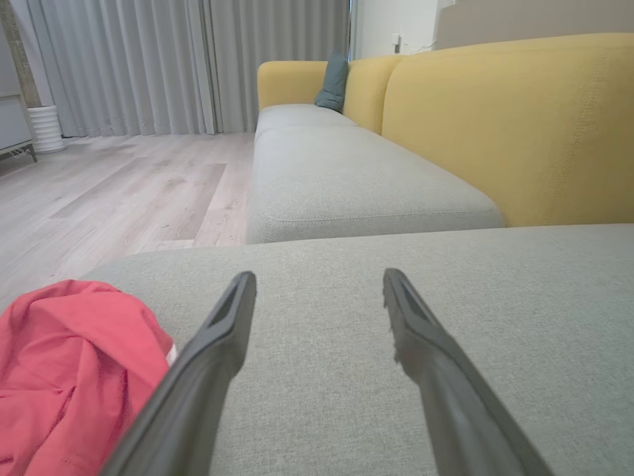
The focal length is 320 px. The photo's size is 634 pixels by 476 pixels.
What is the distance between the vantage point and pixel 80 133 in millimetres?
3414

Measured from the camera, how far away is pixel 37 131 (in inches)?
102.42

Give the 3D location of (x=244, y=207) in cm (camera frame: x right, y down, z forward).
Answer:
(-36.2, -15.2, 161.4)

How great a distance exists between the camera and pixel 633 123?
57.8cm

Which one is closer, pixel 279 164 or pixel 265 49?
pixel 279 164

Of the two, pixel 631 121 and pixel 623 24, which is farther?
pixel 623 24

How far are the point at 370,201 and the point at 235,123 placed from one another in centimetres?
330.7

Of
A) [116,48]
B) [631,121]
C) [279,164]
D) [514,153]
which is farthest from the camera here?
[116,48]

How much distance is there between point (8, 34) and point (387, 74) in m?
2.96

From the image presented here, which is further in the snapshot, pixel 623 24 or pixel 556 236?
pixel 623 24

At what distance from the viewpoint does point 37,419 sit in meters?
0.19

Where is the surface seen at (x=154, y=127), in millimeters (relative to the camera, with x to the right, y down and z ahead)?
(-1750, -1191, 3494)

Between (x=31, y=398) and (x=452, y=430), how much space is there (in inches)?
10.29

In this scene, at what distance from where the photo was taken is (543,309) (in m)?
0.31

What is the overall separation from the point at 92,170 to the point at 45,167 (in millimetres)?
428

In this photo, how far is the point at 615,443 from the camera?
0.654ft

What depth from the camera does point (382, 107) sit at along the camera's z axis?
5.442 feet

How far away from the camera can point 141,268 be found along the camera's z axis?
421mm

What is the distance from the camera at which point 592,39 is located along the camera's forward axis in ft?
1.97

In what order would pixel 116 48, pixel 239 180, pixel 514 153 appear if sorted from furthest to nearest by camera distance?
pixel 116 48 → pixel 239 180 → pixel 514 153

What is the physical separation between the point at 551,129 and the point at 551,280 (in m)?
0.44

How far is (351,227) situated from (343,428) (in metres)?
0.46

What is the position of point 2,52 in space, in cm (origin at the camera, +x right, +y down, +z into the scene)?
(-247.6, -146.5, 245.2)
